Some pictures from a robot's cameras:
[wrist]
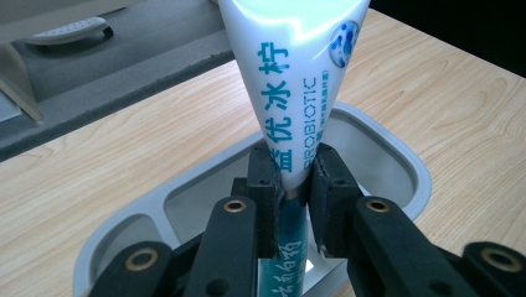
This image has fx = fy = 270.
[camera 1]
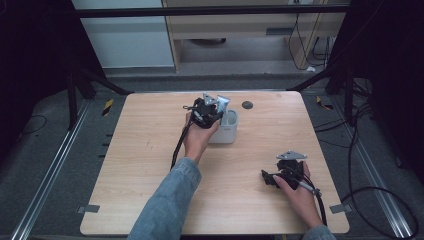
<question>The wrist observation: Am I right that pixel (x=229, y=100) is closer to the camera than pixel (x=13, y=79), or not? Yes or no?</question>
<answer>Yes.</answer>
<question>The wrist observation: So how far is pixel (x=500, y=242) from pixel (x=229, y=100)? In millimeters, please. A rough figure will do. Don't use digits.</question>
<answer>Two hundred eighty-six millimetres.</answer>
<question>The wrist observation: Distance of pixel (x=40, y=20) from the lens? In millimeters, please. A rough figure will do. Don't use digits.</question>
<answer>Nine hundred seventy millimetres.</answer>
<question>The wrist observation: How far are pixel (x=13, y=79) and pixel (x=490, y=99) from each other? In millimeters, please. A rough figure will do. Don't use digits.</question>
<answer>One thousand five hundred ninety-four millimetres.</answer>
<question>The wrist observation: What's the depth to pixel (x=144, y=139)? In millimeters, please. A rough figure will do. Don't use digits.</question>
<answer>Two hundred ninety millimetres.</answer>
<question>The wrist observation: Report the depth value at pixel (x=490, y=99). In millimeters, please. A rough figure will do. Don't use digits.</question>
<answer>Three hundred eight millimetres.</answer>
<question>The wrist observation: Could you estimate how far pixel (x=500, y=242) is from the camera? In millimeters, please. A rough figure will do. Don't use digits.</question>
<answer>Two hundred twelve millimetres.</answer>
